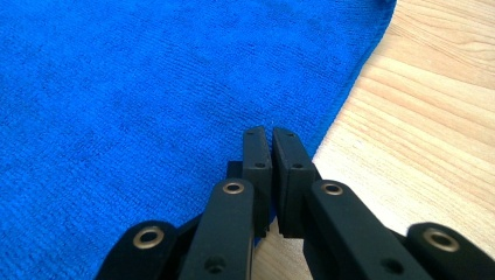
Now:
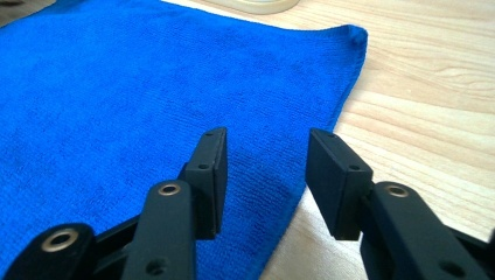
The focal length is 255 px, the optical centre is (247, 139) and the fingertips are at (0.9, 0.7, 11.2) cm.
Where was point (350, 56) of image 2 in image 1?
[374, 16]
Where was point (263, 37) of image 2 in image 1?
out of view
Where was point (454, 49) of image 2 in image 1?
[480, 23]
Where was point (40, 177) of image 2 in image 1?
[20, 115]
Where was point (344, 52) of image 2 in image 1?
[368, 12]
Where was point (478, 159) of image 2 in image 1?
[491, 137]
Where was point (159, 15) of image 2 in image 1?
out of view
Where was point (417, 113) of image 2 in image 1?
[435, 86]
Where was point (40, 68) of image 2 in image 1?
out of view
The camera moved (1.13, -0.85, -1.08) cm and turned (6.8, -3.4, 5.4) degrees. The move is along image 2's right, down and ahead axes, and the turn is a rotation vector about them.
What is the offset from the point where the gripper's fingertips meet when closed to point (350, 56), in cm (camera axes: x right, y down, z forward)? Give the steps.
Same point in image 1: (374, 16)
Lens distortion: small
Corrected for the turn = (374, 16) rotated by (-6.8, 3.4, -5.4) degrees = (376, 37)
Shift in x = 376 - 350 = 26 px
Pixels from centre = 376 - 247 = 129 px
Depth = (focal length × move right - pixels from centre × move ahead) / shift = (255 × 1.13 - 129 × (-1.08)) / 26 = (288.15 - (-139.32)) / 26 = 427.47 / 26 = 16.4 cm
Right of the camera = (x - centre x) × depth / focal length = (350 - 247) × 16.4 / 255 = 6.6 cm
Down from the camera = (y - centre y) × depth / focal length = (56 - 139) × 16.4 / 255 = -5.3 cm
Offset = (right, down, depth) - fingertips = (6.6, -5.3, 16.4) - (0.9, 0.7, 11.2) = (5.7, -6.0, 5.2) cm
Between the fingers? no
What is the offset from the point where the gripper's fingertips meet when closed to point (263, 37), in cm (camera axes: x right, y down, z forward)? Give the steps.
Same point in image 1: out of view, so can't triangulate
Depth by eye ≈ 19.7 cm
Right of the camera = (x - centre x) × depth / focal length = (263 - 247) × 19.7 / 255 = 1.2 cm
Down from the camera = (y - centre y) × depth / focal length = (37 - 139) × 19.7 / 255 = -7.9 cm
Offset = (right, down, depth) - fingertips = (1.2, -7.9, 19.7) - (0.9, 0.7, 11.2) = (0.3, -8.6, 8.5) cm
Between the fingers? no
